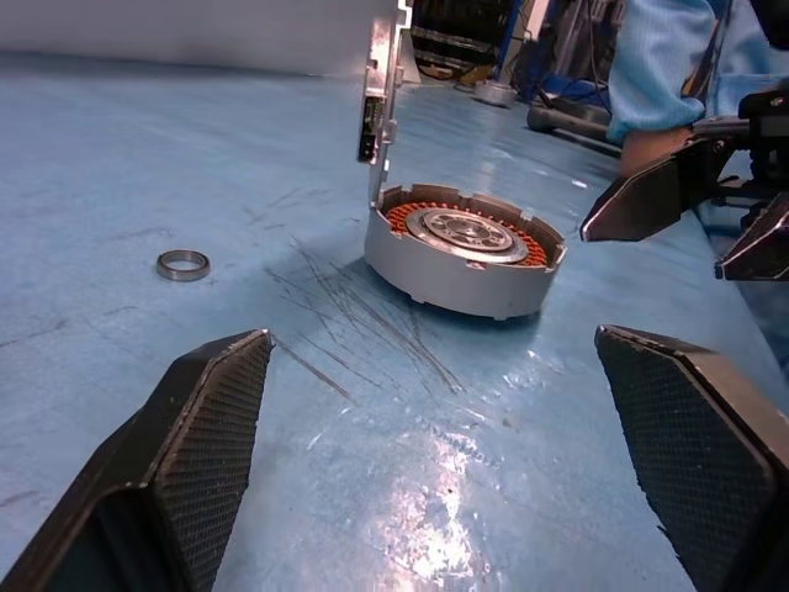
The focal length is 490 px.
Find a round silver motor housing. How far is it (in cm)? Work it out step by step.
Position in the image: (441, 278)
Opposite edges: (368, 230), (556, 272)
Size in pixels = √((556 − 368)² + (272 − 230)²) = 193 px
True size ≈ 8.4 cm
Depth = focal length × true size / size in pixels = 490 × 8.4 / 193 = 21.3 cm
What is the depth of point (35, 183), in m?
0.242
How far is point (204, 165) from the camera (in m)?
0.317
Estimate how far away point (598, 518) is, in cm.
13.4
